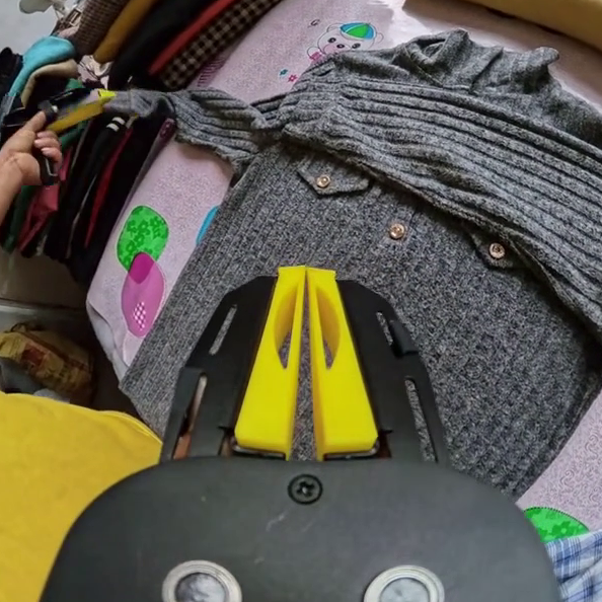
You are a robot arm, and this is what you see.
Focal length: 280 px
Which lies at the greater depth: point column 412, row 365 or point column 442, row 399? -> point column 442, row 399
I need the actual distance from point column 282, row 385 to point column 436, row 90, not the on-screen one. Measure in inches. Number only. -> 13.4
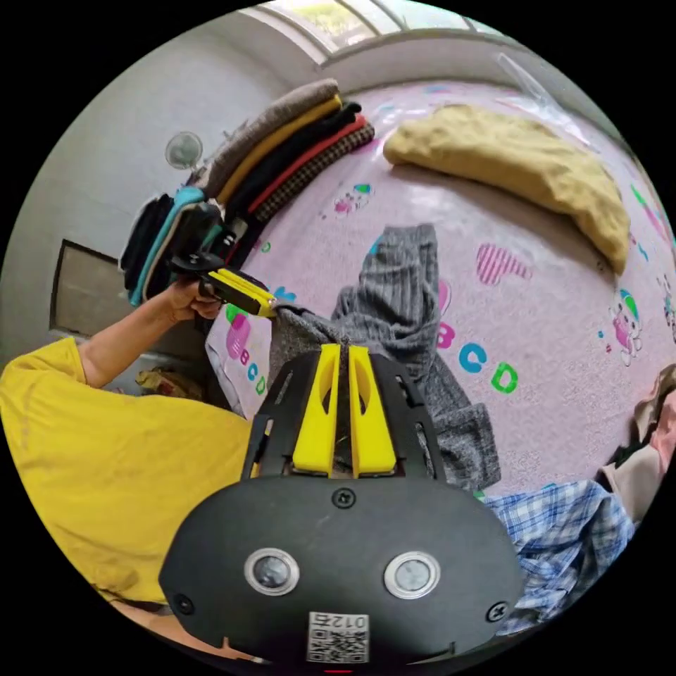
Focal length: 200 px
Which lies at the greater depth: point column 245, row 413 or point column 472, row 201? -> point column 245, row 413
I need the actual distance from point column 434, row 360 to point column 472, row 201, not the on-screen one. Measure in inches. Number only. -> 14.5
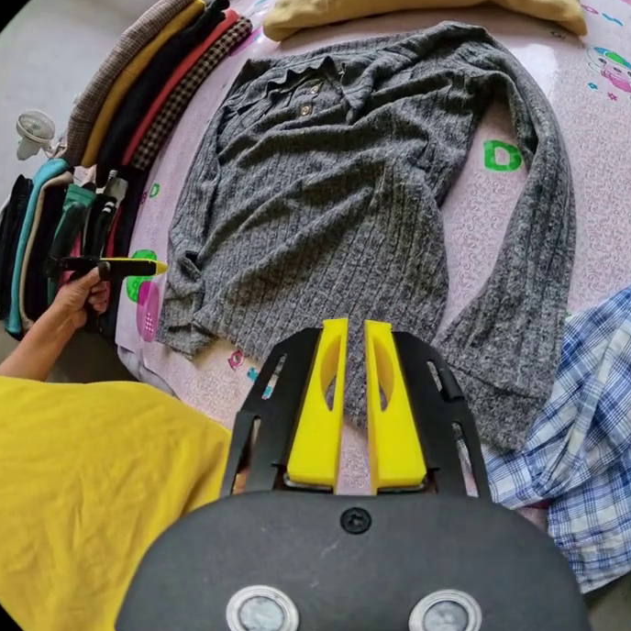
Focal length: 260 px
Which lies at the greater depth: point column 419, row 139 or point column 200, row 249? -> point column 200, row 249
I need the actual distance from point column 547, row 461 to point column 156, row 375, not the on-screen one. Measure in inches. Number only. -> 26.2
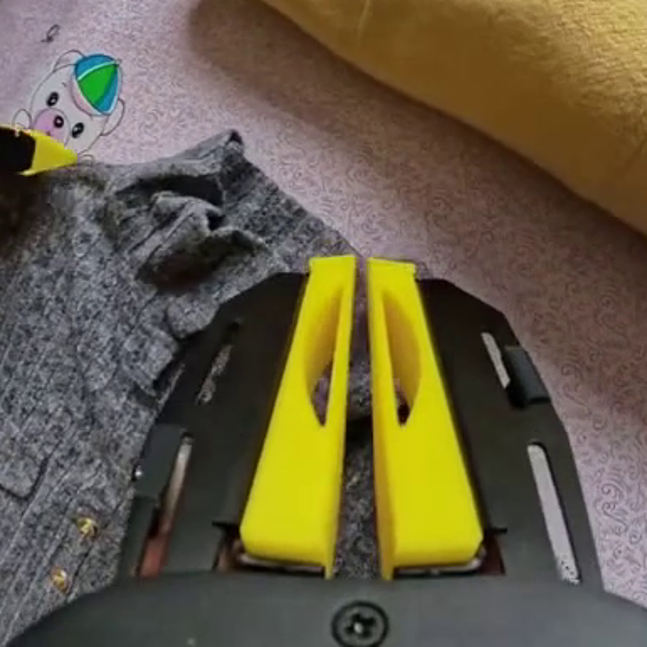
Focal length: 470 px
Which lies at the greater depth: point column 479, row 26 or point column 222, row 457? -> point column 479, row 26
I need the actual distance from point column 583, row 264 to point column 222, row 457, not the on-screen one. Measure in inches. Number only. -> 8.3
